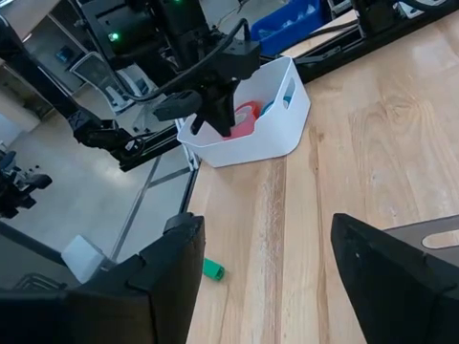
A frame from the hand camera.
Prompt: Please report the distance between the fingertips and the white container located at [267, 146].
Response: 34.4 centimeters from the fingertips.

